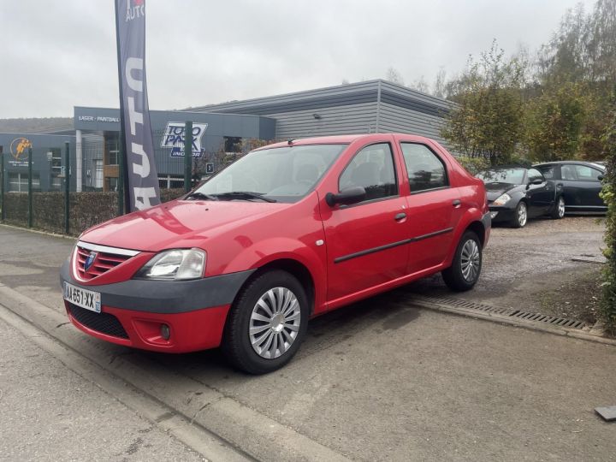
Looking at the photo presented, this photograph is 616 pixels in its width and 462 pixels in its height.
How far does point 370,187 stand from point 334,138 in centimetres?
61

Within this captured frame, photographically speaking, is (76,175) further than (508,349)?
Yes

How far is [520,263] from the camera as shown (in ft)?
22.6

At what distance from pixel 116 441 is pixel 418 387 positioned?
1842 millimetres

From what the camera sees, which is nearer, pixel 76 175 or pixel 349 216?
pixel 349 216

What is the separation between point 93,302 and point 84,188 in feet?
29.9

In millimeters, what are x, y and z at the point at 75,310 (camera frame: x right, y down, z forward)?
(-1678, 572, 3680)

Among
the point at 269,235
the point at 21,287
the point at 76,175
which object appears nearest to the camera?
the point at 269,235

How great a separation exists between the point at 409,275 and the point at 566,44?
144ft

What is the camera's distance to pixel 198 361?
3.82 metres

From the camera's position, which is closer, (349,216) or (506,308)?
(349,216)

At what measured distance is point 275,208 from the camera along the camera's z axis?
3688 mm

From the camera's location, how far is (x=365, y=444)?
2668 millimetres

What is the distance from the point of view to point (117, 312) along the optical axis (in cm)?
325

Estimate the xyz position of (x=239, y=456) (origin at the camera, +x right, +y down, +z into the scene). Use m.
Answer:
(-0.36, 1.17, 2.64)

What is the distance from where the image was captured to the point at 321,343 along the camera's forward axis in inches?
162

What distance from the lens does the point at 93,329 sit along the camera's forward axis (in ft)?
11.6

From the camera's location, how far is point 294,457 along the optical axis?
101 inches

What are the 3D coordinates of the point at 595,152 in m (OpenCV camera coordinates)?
(12.20, -3.33, 21.66)

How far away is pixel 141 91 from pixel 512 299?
5.22 meters

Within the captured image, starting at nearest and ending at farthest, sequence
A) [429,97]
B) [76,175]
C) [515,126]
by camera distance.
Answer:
1. [76,175]
2. [515,126]
3. [429,97]

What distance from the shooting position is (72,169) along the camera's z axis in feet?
38.9

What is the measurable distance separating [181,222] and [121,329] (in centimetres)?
83
